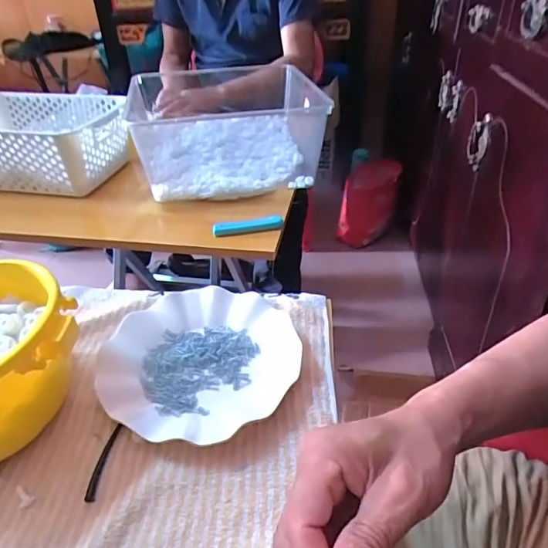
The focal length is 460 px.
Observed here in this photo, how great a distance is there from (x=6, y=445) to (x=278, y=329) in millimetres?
248

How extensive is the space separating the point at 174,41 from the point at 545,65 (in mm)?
996

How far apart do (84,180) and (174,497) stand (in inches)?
21.96

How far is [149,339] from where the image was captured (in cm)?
45.8

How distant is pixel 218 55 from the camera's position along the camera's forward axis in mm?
1278

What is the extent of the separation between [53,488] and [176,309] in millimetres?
198

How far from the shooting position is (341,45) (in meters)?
1.831

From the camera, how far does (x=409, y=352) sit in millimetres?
1118

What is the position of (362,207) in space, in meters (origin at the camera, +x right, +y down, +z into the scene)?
(0.286, -0.216, 1.478)

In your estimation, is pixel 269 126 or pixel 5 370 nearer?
pixel 5 370

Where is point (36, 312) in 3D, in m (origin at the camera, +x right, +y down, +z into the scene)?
(-0.214, 0.035, 0.411)

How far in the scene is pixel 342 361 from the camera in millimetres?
1099

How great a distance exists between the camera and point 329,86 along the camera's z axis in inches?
79.76

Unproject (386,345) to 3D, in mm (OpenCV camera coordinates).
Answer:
(281, 179, 1143)

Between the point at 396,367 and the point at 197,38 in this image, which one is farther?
the point at 197,38

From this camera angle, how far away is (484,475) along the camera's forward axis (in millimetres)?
406

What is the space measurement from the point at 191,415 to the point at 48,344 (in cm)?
12.8

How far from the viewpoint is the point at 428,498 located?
0.237 metres

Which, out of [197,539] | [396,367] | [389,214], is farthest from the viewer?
[389,214]

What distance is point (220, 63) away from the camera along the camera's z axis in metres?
1.302

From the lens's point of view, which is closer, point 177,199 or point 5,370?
point 5,370

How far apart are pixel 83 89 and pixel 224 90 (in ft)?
2.616

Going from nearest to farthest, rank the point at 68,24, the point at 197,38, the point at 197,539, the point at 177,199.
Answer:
the point at 197,539
the point at 177,199
the point at 197,38
the point at 68,24
